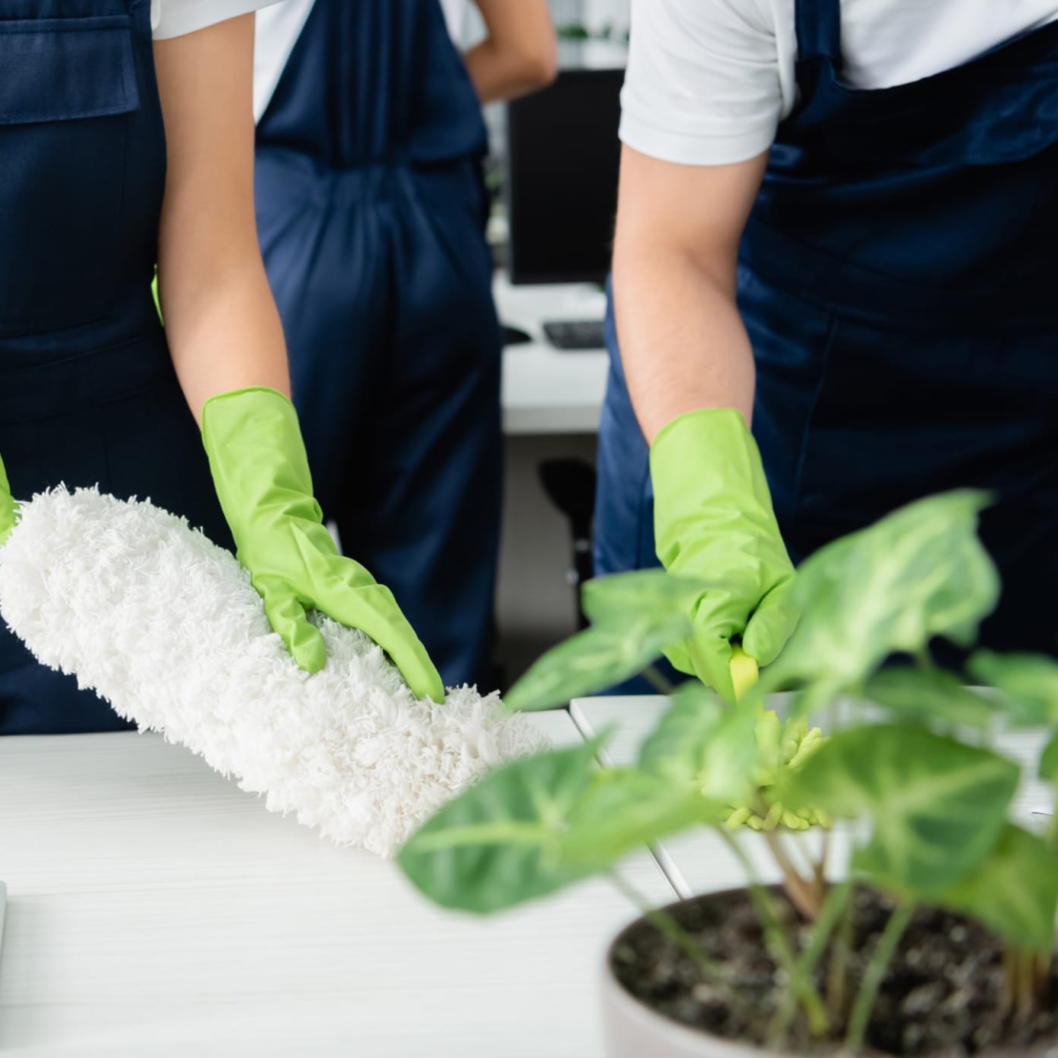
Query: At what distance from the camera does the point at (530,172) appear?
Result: 336 cm
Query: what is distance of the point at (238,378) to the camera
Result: 189 cm
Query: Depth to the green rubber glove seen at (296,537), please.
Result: 176 cm
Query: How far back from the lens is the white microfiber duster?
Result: 157 cm
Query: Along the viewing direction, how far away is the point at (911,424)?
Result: 207 cm
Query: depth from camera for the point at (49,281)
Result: 190 cm
